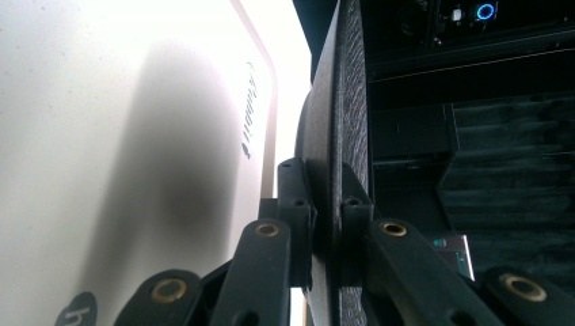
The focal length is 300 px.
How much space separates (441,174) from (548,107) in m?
0.94

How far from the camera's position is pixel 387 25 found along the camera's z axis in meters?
1.32

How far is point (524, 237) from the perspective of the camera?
1787 millimetres

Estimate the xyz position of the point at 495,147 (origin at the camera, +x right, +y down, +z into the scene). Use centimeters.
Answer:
(140.8, -10.4, 197.5)

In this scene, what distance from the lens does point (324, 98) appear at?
0.304ft

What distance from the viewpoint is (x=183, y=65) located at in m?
0.20

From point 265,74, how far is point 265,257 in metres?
0.31

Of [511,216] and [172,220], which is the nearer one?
[172,220]

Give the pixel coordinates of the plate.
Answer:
(343, 102)

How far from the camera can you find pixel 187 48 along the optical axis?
211mm

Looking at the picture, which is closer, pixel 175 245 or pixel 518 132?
pixel 175 245

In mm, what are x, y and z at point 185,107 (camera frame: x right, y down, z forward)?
(-70, -38, 204)

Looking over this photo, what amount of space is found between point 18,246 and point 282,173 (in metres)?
0.10

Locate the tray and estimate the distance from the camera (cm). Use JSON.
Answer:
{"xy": [102, 136], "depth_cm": 14.2}

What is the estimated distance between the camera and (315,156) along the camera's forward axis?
98 mm

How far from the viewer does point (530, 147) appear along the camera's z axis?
1.92m

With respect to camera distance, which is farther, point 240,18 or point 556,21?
point 556,21

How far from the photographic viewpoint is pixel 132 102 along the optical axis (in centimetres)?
16.0

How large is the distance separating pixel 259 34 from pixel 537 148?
2.28m
